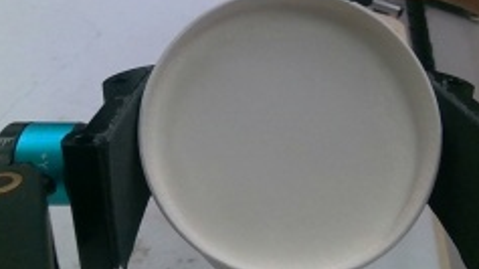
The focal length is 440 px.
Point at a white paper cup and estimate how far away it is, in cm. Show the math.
Pixel: (292, 130)
Opposite edges: (185, 30), (396, 242)
Apparent span = sqrt((396 - 185)^2 + (242 - 30)^2) = 299 px
Real span: about 5.6 cm
Depth = focal length * real span / apparent span = 440 * 5.6 / 299 = 8.2 cm
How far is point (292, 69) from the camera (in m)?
0.089
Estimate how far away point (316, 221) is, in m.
0.082
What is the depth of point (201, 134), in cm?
8.6
